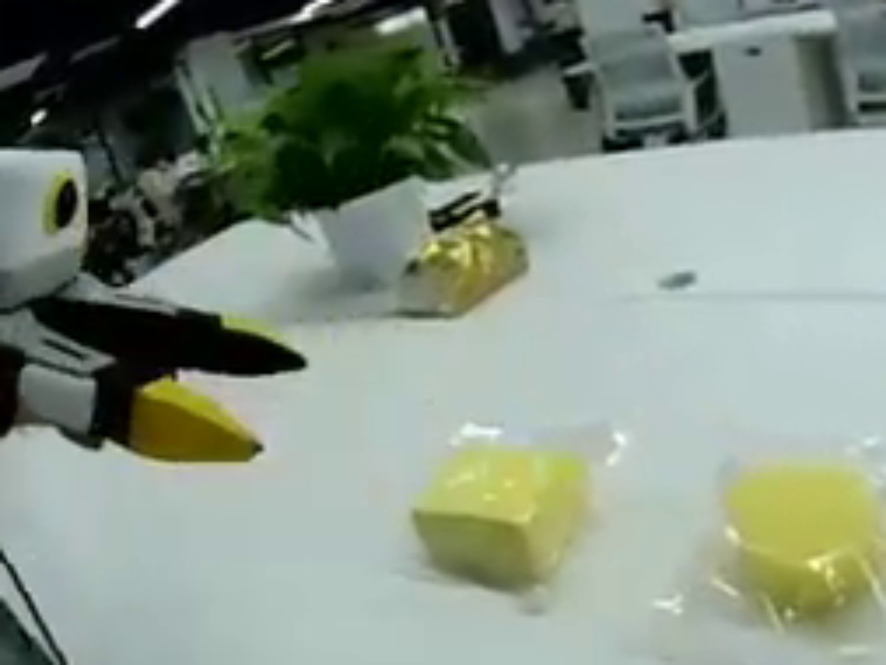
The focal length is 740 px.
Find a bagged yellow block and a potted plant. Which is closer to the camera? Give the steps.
Bagged yellow block: at (499, 519), depth ≈ 38.8 cm
Potted plant: at (344, 152), depth ≈ 89.2 cm
Compare the depths: 38.8 < 89.2
Answer: bagged yellow block
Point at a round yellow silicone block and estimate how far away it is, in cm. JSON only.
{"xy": [803, 516], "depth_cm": 31.5}
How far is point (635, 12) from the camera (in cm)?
491.4
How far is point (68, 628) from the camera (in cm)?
48.4
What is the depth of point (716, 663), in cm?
30.5
